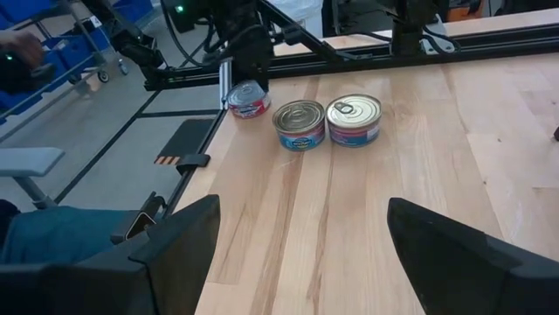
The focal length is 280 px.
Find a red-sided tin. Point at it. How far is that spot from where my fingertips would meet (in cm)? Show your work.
Where the fingertips would meet: pixel (308, 206), depth ≈ 10.9 cm
Red-sided tin: pixel (249, 101), depth ≈ 53.7 cm
Ahead = object depth - fingertip depth = 53.7 - 10.9 = 42.8 cm
Right of the fingertips ≈ -7.0 cm
Down from the fingertips ≈ -12.6 cm
Distance = sqrt(ahead^2 + right^2 + down^2) = sqrt(42.8^2 + (-7.0)^2 + (-12.6)^2) = 45.2 cm
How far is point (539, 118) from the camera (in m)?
0.398
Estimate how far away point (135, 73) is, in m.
3.258
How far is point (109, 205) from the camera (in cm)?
169.5
